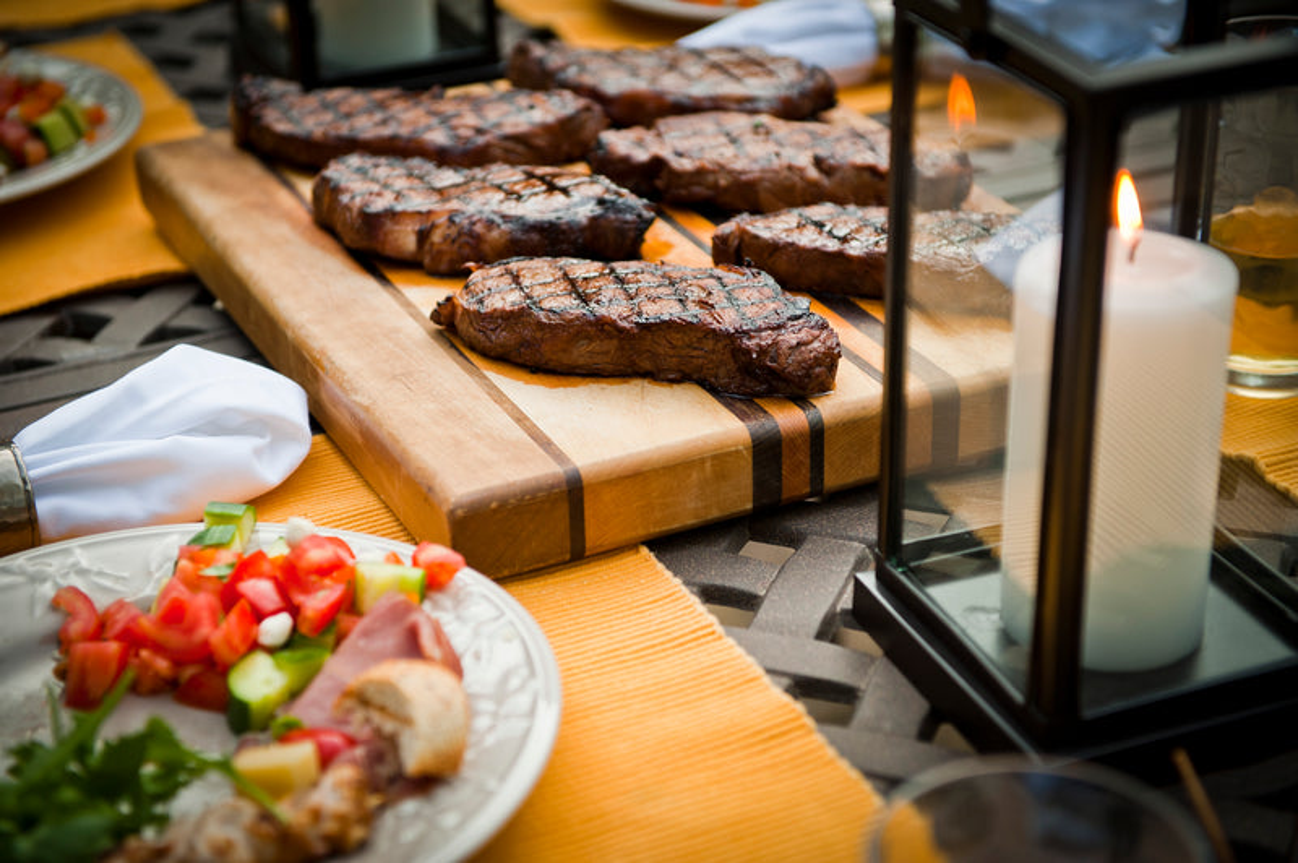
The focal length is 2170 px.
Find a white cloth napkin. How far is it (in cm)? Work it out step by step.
Location: (164, 443)
Endpoints: (31, 482), (304, 404)
Size in pixels = sqrt((304 - 31)^2 + (482 - 404)^2) = 284 px
Actual size ≈ 13.3 cm
Depth = focal length * actual size / size in pixels = 2170 * 13.3 / 284 = 101.6 cm
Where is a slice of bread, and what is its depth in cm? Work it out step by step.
Location: (412, 712)
Endpoints: (361, 674), (463, 751)
Size in pixels = sqrt((463 - 361)^2 + (751 - 674)^2) = 128 px
Actual size ≈ 4.7 cm
Depth = focal length * actual size / size in pixels = 2170 * 4.7 / 128 = 79.7 cm
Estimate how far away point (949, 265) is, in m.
0.830
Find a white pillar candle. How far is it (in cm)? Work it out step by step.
Location: (1128, 445)
Endpoints: (1115, 669), (1144, 234)
Size in pixels = sqrt((1144 - 1115)^2 + (669 - 234)^2) = 436 px
Actual size ≈ 16.0 cm
Depth = focal length * actual size / size in pixels = 2170 * 16.0 / 436 = 79.6 cm
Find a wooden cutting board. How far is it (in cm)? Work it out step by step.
Location: (541, 424)
Endpoints: (164, 236), (988, 450)
Size in pixels = sqrt((988 - 164)^2 + (450 - 236)^2) = 851 px
Actual size ≈ 39.9 cm
Depth = focal length * actual size / size in pixels = 2170 * 39.9 / 851 = 101.7 cm
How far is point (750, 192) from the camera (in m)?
1.240
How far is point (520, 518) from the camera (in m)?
0.958
